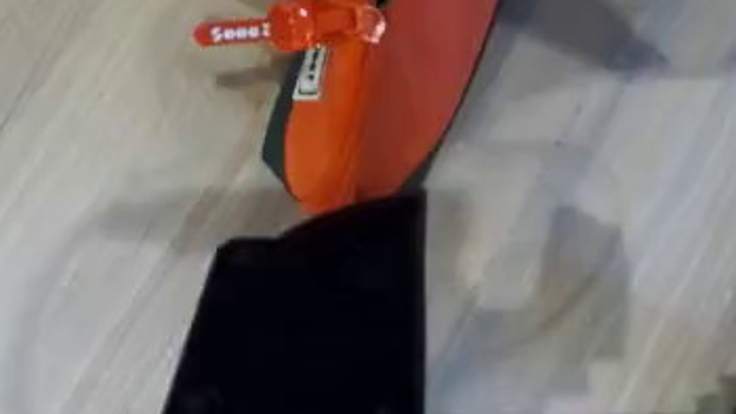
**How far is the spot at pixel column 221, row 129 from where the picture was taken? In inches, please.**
14.8 inches

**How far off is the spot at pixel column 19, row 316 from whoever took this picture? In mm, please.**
364 millimeters

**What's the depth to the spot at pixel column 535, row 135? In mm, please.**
389 millimeters

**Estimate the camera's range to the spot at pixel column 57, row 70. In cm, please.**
37.0 centimeters

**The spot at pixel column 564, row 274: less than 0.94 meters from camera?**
Yes

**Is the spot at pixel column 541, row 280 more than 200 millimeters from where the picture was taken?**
Yes

